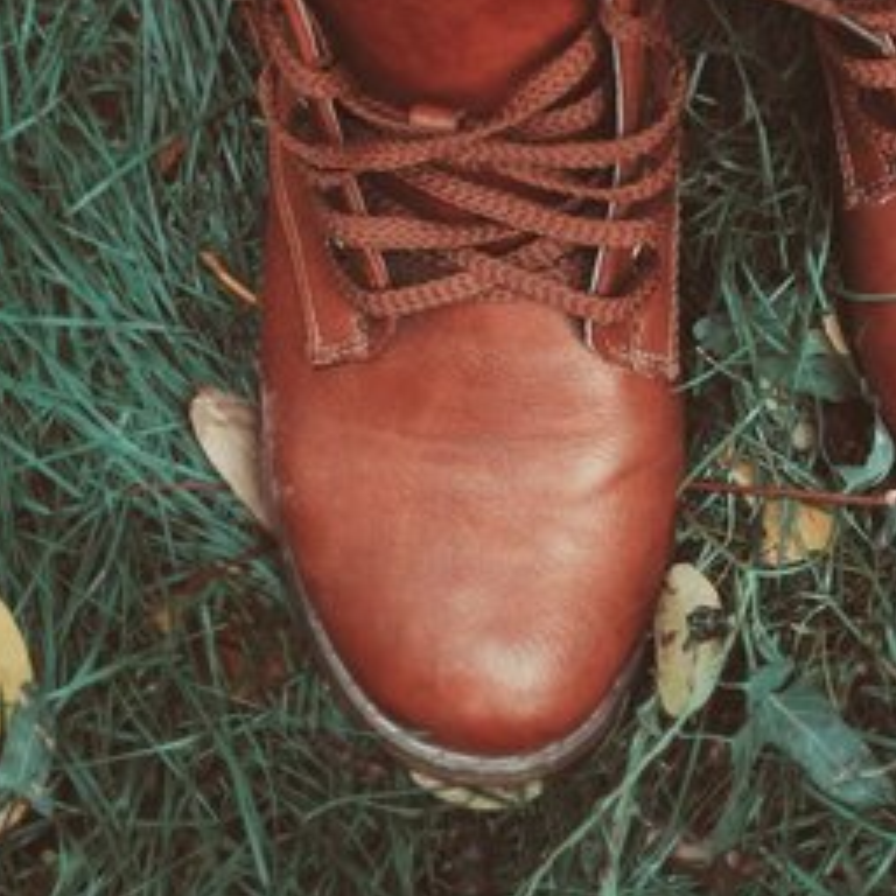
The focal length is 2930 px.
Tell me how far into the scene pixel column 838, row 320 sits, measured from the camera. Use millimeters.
729 mm
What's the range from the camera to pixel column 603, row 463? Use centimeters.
68.1 cm
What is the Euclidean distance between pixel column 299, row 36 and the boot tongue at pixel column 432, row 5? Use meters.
0.042 m
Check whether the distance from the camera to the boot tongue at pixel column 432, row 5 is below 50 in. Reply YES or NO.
YES
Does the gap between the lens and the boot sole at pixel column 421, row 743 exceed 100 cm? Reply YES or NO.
NO
